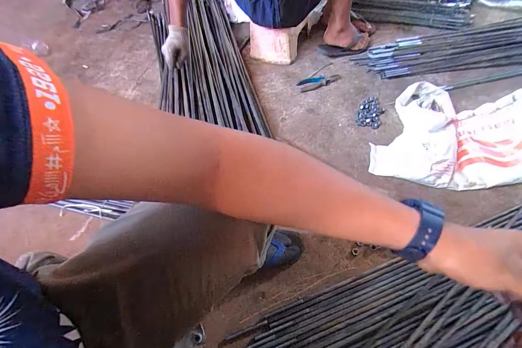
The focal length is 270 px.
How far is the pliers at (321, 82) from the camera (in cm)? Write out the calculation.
Opposite edges: (297, 87), (340, 76)
True span parallel to the image plane ≈ 17.9 cm
Span in pixels = √((340 − 297)² + (87 − 76)²) = 44 px
Distance = focal length × true span / span in pixels = 270 × 17.9 / 44 = 109.8 cm
